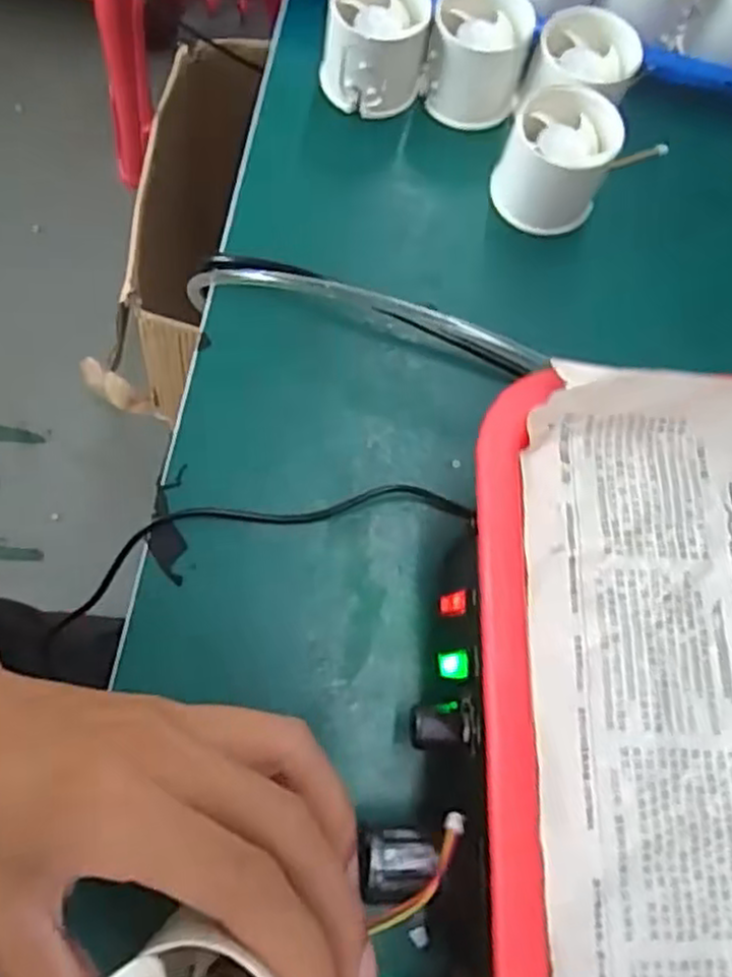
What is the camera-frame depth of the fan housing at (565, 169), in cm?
38.4
